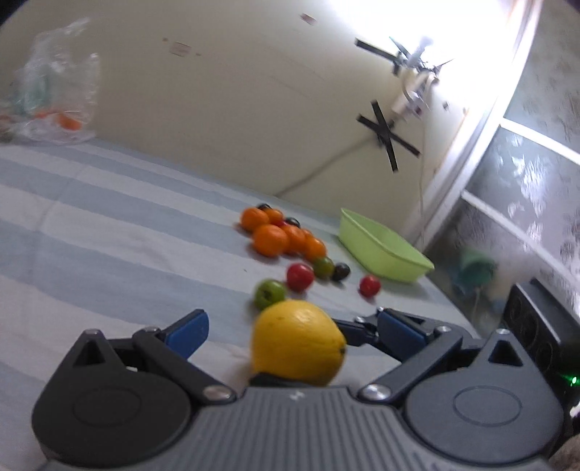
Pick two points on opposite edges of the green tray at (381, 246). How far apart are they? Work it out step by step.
True size ≈ 18.5 cm
Edges: (340, 218), (417, 280)
Apparent size = √((417 - 340)² + (280 - 218)²) = 99 px
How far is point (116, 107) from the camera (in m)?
0.380
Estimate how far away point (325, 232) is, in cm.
53.0
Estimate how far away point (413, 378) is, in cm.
6.4
